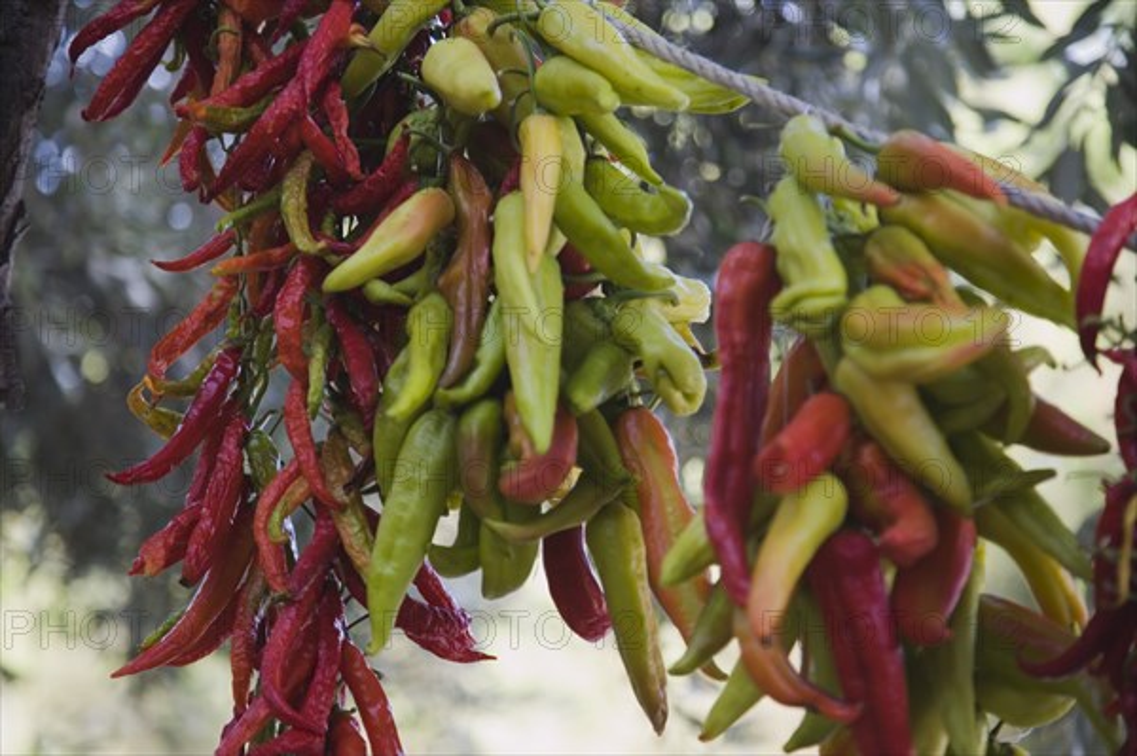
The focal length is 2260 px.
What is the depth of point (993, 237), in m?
0.917
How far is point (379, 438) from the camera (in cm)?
102.2
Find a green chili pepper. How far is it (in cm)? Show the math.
Location: (529, 323)
Edges: (512, 194), (546, 450)
Apparent span = √((546 - 512)² + (450 - 194)²) = 258 px
Real span ≈ 11.1 cm
Depth = focal length × real span / apparent span = 2260 × 11.1 / 258 = 97.2 cm
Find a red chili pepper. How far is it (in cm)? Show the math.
Location: (738, 406)
Edges: (730, 595), (749, 243)
Apparent span = √((749 - 730)² + (595 - 243)²) = 353 px
Real span ≈ 14.3 cm
Depth = focal length × real span / apparent span = 2260 × 14.3 / 353 = 91.6 cm
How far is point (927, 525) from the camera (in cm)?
88.2
